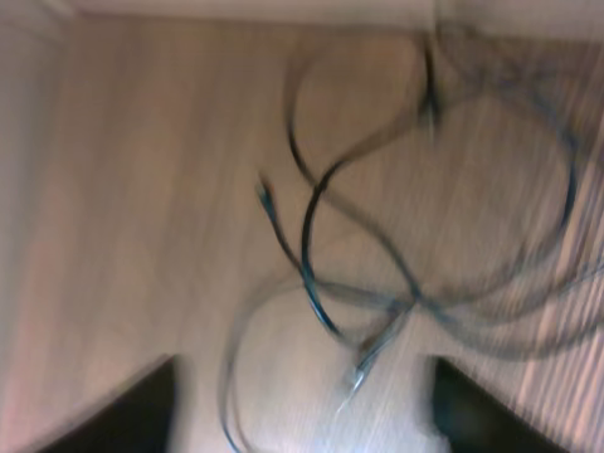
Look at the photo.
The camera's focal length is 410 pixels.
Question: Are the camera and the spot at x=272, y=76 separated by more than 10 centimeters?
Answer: yep

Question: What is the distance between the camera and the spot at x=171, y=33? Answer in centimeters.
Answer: 37.9

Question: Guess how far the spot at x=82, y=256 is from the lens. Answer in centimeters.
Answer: 42.8

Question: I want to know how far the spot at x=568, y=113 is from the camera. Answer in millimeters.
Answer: 242

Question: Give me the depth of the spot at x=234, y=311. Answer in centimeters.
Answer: 34.5

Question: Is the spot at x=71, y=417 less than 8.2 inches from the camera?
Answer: nope

